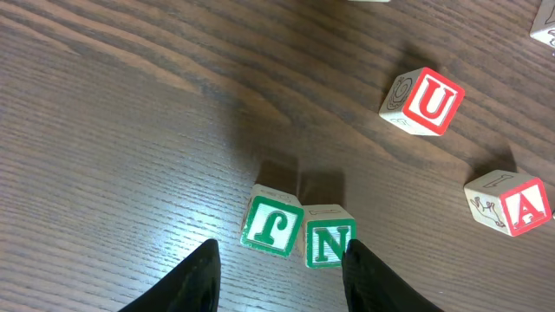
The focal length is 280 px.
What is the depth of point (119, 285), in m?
0.18
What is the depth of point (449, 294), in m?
0.21
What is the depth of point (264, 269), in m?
0.19
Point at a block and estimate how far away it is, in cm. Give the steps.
Pixel: (425, 98)
Endpoints: (392, 87), (452, 117)
Size in pixels = √((452 − 392)² + (117 − 87)²) = 67 px
Real size ≈ 3.9 cm
Distance from the camera = focal length × real size / size in pixels = 280 × 3.9 / 67 = 16.3 cm
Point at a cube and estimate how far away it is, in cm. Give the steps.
Pixel: (272, 220)
Endpoints: (263, 250), (281, 191)
Size in pixels = √((281 − 263)² + (250 − 191)²) = 62 px
Real size ≈ 3.5 cm
Distance from the camera = focal length × real size / size in pixels = 280 × 3.5 / 62 = 15.8 cm
